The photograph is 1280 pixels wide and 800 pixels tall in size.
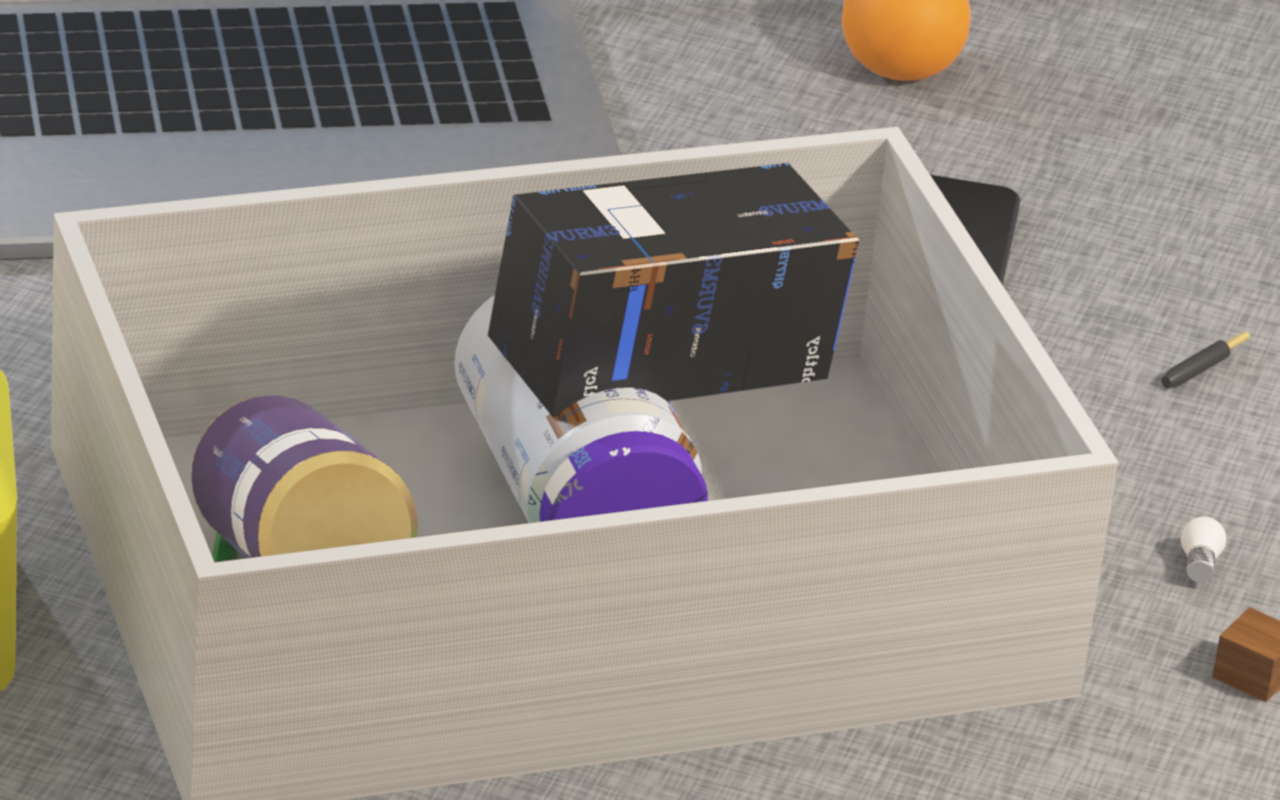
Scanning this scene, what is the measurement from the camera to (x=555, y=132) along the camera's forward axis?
2.404 m

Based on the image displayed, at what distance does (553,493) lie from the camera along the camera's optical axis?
81.31 inches

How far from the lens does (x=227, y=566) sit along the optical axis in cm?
192.2

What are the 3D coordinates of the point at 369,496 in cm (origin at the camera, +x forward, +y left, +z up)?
(200.6, 10.8, -3.9)

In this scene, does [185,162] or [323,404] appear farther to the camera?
[185,162]

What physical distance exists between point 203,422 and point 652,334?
0.745ft

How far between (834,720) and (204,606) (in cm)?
28.6

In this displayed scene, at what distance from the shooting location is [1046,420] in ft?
6.802

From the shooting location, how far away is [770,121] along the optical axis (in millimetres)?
2451

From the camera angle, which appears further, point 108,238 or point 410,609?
point 108,238

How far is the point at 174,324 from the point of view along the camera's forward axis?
2.156 meters

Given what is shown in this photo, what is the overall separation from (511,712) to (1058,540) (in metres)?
0.234

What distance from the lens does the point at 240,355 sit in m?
2.176

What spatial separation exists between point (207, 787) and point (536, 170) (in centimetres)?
34.3

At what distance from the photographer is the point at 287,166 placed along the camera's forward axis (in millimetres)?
2361

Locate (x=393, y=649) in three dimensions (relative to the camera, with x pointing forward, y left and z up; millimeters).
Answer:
(1964, 96, -98)

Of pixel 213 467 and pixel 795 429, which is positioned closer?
pixel 213 467

